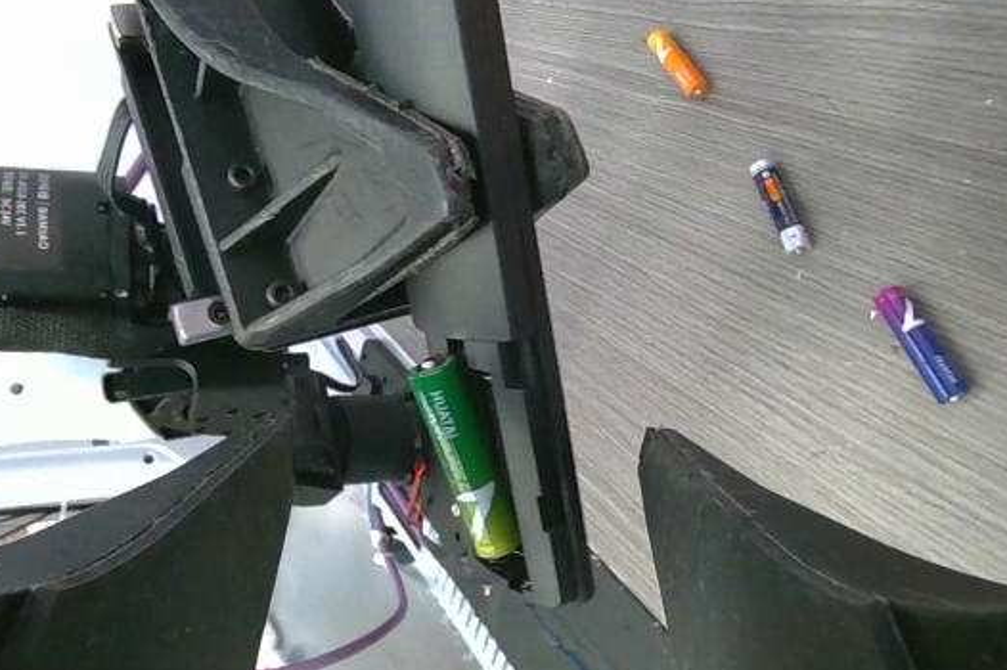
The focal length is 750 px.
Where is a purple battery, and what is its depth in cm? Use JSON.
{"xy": [946, 383], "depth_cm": 24.3}
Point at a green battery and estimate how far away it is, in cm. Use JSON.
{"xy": [441, 389], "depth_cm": 14.6}
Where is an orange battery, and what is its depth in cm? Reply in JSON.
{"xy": [661, 44], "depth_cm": 34.8}
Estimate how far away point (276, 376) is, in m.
0.309
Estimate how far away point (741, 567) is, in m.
0.092
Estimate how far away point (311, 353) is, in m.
0.709
